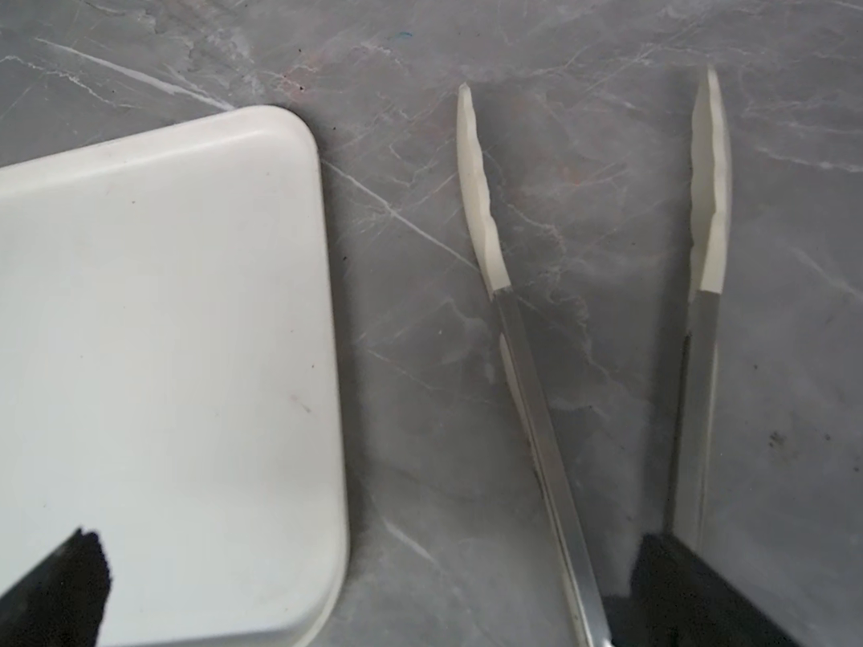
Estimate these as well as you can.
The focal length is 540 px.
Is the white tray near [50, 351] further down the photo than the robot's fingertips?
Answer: No.
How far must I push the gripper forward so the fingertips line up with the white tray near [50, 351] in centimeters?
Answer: About 14.8 cm, forward only.
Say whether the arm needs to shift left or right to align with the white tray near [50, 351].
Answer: Left, as far as I can tell.
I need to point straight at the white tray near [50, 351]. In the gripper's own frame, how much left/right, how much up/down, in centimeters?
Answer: Shift 14.7 cm left and 6.6 cm down.
